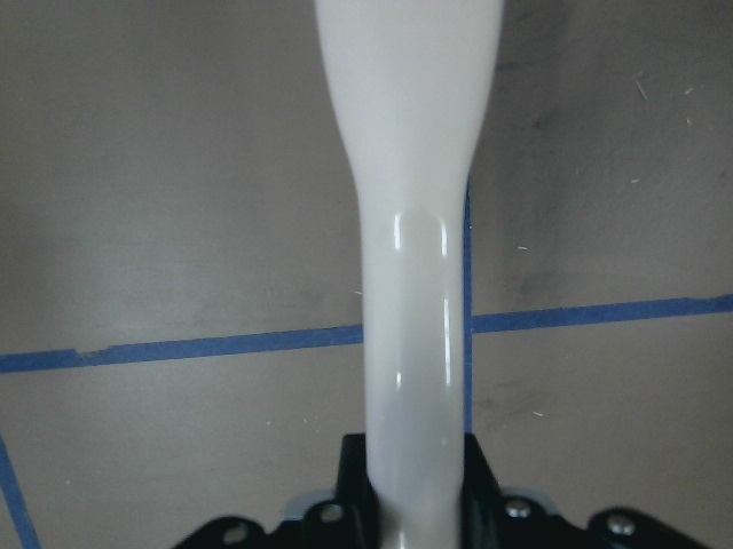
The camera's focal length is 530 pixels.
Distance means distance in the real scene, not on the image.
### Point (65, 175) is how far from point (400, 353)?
7.5 in.

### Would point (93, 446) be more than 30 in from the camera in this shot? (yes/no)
No.

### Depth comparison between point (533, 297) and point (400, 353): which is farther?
Point (533, 297).

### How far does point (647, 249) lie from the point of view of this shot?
10.1 in.

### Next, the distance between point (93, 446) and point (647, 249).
11.7 in.

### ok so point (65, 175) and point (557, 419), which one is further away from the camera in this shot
Point (557, 419).

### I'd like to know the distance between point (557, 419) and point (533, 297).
2.9 in.

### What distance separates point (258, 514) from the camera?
11.7 in.

